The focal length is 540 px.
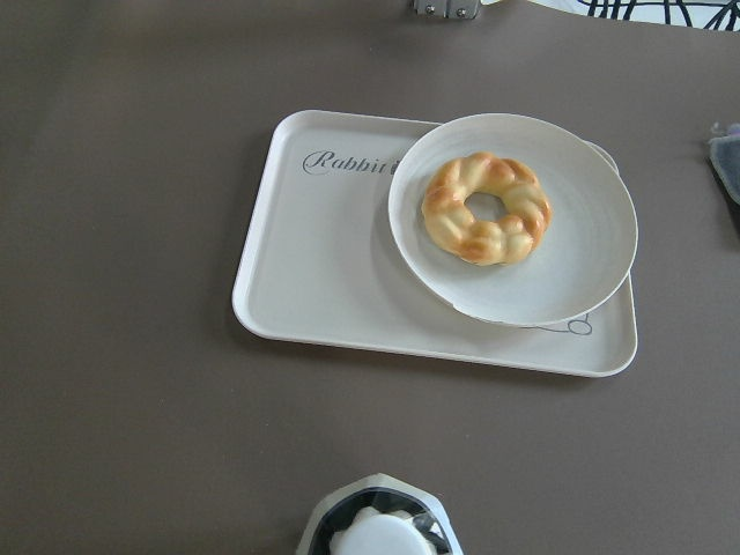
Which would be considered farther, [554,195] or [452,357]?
[554,195]

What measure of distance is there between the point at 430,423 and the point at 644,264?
227 mm

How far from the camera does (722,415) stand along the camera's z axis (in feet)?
1.282

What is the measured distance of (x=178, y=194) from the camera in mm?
461

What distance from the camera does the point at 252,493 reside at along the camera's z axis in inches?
14.05

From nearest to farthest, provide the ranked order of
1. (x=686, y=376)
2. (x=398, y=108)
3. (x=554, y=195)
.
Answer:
(x=686, y=376)
(x=554, y=195)
(x=398, y=108)

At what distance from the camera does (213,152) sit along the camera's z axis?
1.584 ft

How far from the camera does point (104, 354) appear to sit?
0.396 meters

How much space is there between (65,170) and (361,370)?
31.5 centimetres

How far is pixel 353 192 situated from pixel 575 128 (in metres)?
0.224

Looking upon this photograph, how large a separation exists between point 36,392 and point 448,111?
16.39 inches

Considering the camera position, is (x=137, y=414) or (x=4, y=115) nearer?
(x=137, y=414)

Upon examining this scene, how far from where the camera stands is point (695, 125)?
517mm

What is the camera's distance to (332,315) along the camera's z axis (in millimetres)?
414

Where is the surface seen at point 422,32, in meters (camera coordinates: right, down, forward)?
(0.054, -0.259, 0.562)

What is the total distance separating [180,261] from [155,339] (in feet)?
0.219

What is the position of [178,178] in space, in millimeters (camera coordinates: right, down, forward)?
(-167, -89, 469)

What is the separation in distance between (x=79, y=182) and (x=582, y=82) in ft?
1.583

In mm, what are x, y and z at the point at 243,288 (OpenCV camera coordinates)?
(-99, 6, 417)

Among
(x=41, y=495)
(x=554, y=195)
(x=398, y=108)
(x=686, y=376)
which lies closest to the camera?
(x=41, y=495)

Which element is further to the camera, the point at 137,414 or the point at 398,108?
the point at 398,108

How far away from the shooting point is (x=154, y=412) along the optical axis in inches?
14.90

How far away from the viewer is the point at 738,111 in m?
0.528
